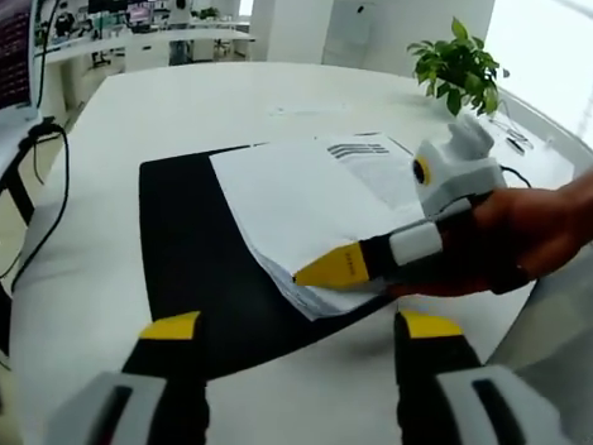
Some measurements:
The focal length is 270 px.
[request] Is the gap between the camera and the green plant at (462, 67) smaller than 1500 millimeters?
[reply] Yes.
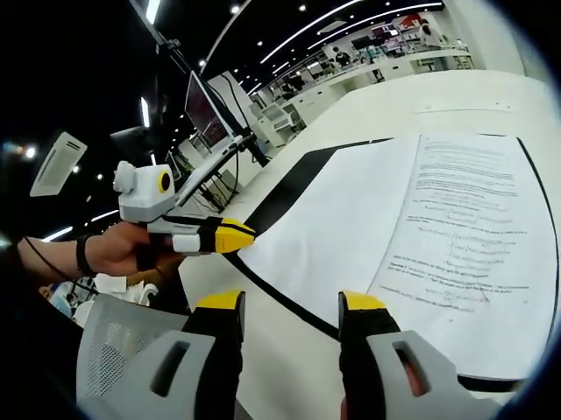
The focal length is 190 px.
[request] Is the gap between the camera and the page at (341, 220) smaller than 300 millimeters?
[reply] Yes.
